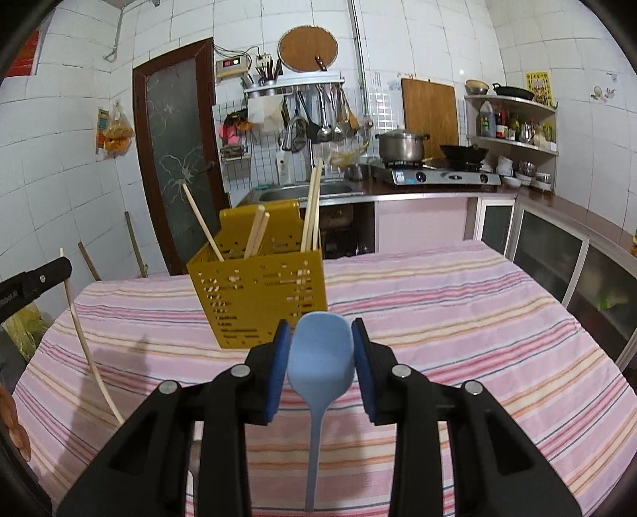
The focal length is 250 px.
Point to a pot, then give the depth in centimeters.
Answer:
[402, 147], 107.7 centimeters

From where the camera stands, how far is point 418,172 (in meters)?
1.044

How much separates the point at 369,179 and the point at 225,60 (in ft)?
3.988

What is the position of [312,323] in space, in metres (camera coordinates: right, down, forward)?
(-0.003, 0.028, 0.109)

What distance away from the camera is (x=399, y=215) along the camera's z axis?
107.9cm

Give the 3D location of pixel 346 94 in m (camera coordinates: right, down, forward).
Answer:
(0.165, -1.034, 1.260)

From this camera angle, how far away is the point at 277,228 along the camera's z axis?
309 mm

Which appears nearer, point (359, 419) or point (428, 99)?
point (359, 419)

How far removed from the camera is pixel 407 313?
32.5cm

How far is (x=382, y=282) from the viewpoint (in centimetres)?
39.4

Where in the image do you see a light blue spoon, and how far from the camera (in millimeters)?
[321,354], 98 millimeters

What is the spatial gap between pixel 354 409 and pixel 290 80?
1561 mm

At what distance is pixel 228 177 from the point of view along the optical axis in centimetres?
144.8

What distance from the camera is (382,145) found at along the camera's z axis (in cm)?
115.6

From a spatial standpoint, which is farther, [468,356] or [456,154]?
[456,154]

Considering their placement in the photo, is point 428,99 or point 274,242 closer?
point 274,242

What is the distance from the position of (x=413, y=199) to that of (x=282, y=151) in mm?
809

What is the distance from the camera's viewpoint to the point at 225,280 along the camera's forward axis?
0.253 m

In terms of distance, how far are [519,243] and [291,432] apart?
153.2 cm
